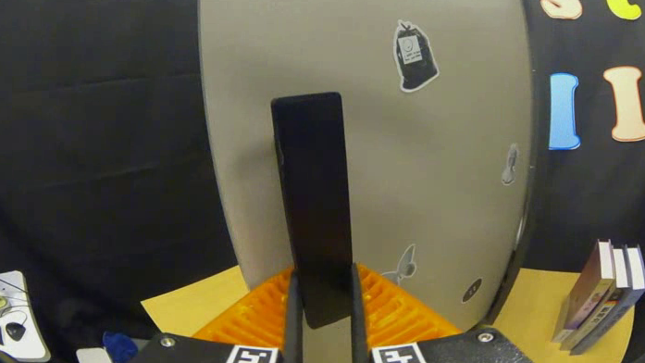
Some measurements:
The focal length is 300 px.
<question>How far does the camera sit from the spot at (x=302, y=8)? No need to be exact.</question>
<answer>13 cm</answer>
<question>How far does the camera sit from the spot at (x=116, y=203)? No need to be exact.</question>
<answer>74 cm</answer>
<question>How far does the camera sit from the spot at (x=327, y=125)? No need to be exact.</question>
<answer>12 cm</answer>
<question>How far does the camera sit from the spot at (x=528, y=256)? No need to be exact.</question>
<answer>87 cm</answer>
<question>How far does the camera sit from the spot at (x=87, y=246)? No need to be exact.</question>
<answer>70 cm</answer>
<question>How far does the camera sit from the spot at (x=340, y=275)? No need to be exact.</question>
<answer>15 cm</answer>
